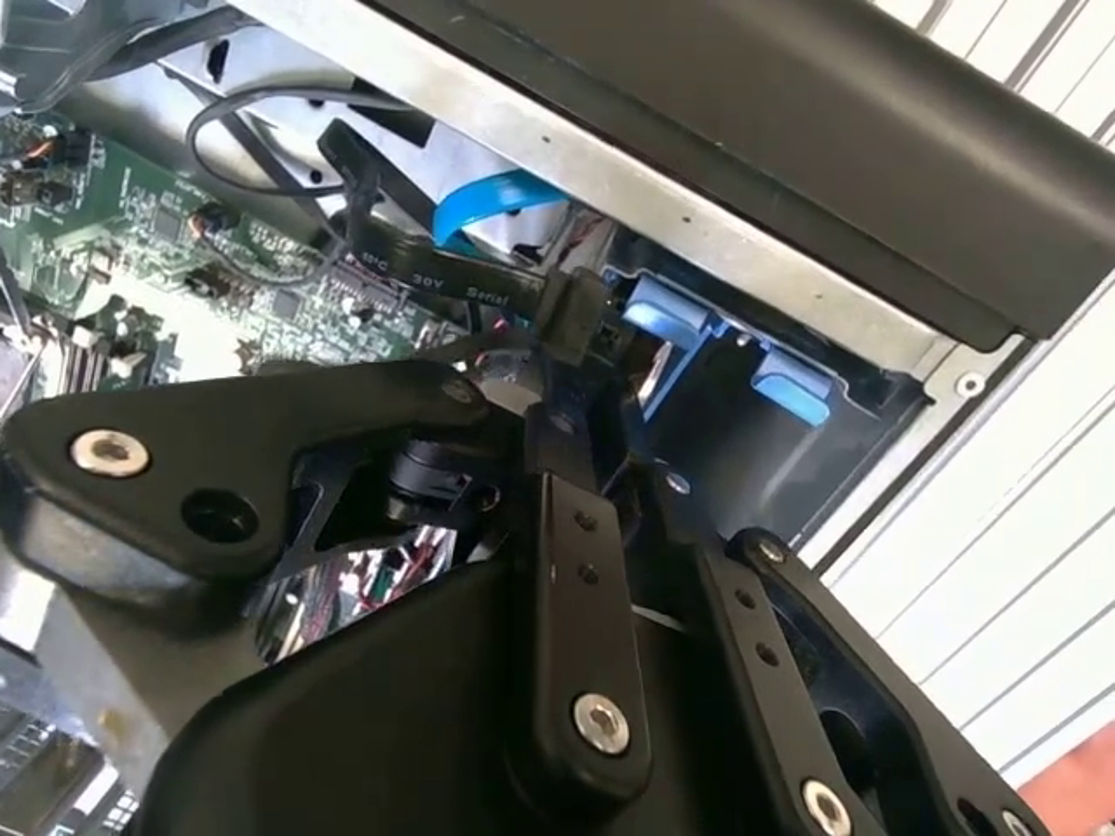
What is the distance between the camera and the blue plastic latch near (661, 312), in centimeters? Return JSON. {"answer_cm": 13.7}
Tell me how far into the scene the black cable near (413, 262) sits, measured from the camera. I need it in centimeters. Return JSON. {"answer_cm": 10.6}
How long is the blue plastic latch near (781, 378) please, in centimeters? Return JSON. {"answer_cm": 1.5}
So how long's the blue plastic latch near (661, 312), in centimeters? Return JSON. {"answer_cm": 1.6}
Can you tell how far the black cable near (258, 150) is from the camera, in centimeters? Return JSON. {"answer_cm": 28.3}
